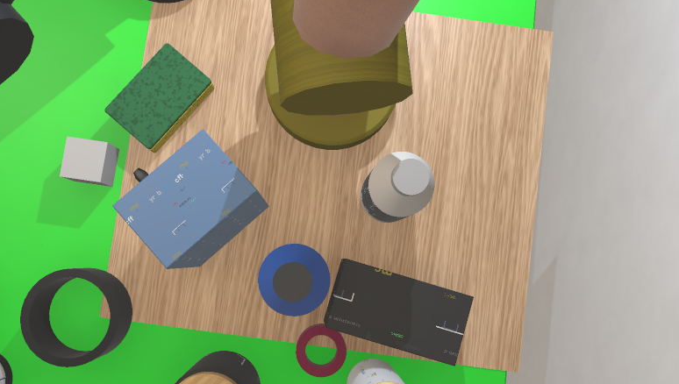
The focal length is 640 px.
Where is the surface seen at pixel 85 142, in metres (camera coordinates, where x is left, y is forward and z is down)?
(0.251, 0.631, -0.049)

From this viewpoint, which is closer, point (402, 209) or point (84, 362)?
point (402, 209)

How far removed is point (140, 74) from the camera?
2.135ft

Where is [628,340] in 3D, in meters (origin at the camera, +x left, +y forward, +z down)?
(-0.375, 0.838, 0.193)

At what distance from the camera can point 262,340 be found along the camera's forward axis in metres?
0.659

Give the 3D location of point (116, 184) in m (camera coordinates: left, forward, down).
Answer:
(0.234, 0.668, -0.008)

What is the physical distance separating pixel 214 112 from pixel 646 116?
1.866 ft

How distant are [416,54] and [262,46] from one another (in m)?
0.166

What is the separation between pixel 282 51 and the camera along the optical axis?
492mm

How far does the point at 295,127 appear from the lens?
0.647 metres

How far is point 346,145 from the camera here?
66.3cm

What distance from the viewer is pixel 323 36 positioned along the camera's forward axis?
1.441ft

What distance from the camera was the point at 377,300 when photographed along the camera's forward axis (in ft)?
1.950

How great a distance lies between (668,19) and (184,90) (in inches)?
24.36

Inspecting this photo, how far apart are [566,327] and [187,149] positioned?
758 millimetres

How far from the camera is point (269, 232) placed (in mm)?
669

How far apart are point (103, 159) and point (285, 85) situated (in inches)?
9.56

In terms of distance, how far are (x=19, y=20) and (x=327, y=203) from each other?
33.2 centimetres

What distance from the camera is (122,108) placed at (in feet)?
2.120
